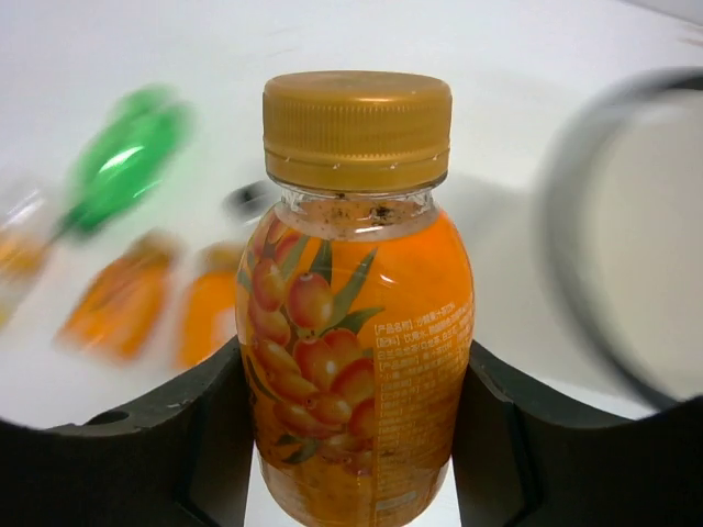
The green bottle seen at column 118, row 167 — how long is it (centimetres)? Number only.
17.5

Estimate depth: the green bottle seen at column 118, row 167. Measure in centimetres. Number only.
42.2

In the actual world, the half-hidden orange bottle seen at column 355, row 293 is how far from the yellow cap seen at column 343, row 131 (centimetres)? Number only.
3.0

